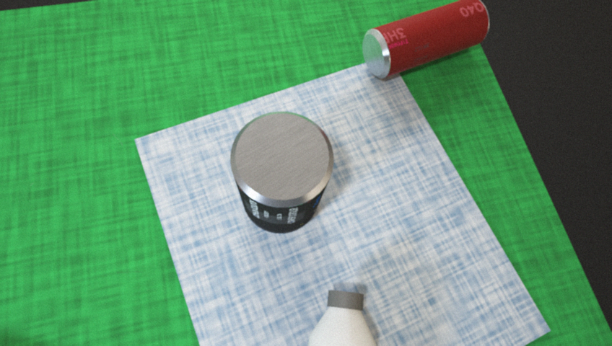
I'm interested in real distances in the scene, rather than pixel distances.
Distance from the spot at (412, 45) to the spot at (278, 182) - 227 millimetres
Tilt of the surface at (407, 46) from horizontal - 36 degrees
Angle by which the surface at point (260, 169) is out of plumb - 90 degrees
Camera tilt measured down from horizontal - 70 degrees
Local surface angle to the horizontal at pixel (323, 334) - 54 degrees
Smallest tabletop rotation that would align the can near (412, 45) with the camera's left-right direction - 24 degrees
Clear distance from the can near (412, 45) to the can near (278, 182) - 132 millimetres
